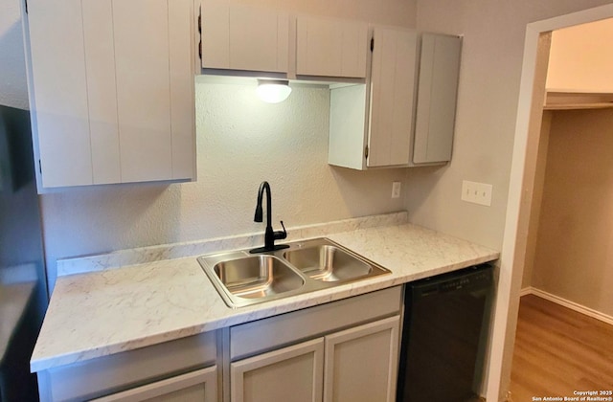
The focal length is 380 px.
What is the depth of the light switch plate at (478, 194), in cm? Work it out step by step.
Endpoints: (461, 190), (492, 195)
Physical span ≈ 18.0 cm
Apparent span = √((492 - 461)² + (195 - 190)²) = 31 px
Distance from the camera = focal length · physical span / apparent span = 380 · 18.0 / 31 = 220.6 cm
